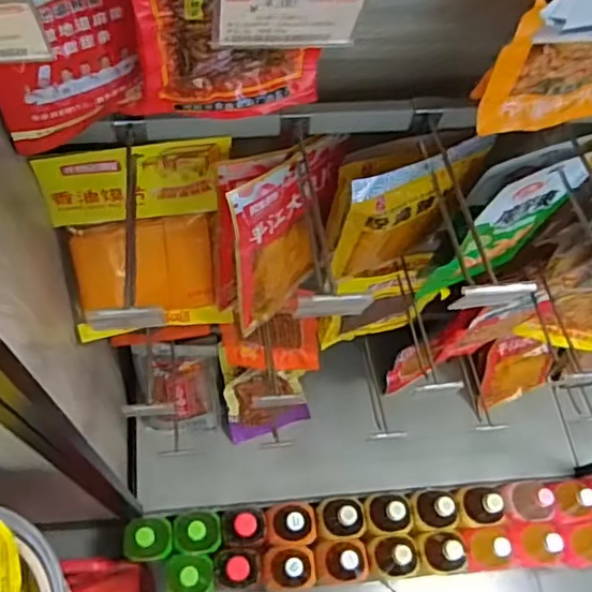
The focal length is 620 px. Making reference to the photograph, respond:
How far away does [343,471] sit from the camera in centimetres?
132.6

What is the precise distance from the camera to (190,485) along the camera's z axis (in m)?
1.260

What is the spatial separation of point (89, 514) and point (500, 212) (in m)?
0.887

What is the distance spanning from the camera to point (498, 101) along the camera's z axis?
1.869ft

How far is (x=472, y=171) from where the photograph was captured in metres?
0.701

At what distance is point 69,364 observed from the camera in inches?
28.78

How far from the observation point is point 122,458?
118.5 centimetres

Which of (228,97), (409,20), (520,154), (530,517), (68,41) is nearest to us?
(68,41)

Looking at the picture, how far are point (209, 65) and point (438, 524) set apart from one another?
3.357 feet

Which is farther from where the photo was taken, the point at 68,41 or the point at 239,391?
the point at 239,391

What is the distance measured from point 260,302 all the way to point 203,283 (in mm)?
84

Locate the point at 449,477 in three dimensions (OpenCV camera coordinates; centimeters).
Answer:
(32.6, 38.8, 136.7)

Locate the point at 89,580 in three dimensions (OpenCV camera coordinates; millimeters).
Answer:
(-352, 485, 1044)

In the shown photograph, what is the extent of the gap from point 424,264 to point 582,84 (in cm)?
35.1

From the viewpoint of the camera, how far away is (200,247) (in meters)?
0.774

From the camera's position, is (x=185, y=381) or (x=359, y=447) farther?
(x=359, y=447)

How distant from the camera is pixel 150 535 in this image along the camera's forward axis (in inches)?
44.65

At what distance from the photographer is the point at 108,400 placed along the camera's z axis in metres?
1.037

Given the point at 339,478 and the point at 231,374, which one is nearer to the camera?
the point at 231,374

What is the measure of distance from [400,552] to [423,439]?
267 millimetres

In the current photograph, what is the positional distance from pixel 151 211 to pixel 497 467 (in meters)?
1.014

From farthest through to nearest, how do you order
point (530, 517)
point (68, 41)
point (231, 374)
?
point (530, 517) → point (231, 374) → point (68, 41)

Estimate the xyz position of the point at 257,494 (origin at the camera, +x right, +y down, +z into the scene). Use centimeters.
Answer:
(-7.9, 40.1, 126.1)
